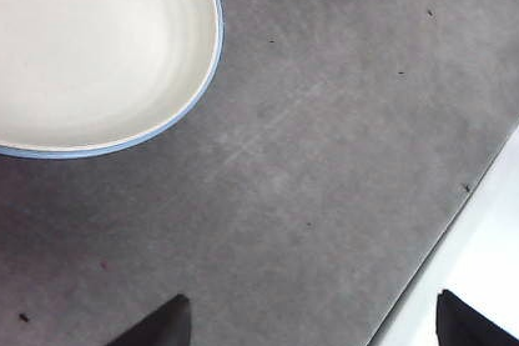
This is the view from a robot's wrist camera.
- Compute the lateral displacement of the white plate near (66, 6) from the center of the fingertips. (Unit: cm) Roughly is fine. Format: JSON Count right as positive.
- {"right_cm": -14}
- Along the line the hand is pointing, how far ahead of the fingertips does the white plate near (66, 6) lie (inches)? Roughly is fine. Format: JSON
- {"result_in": 9}
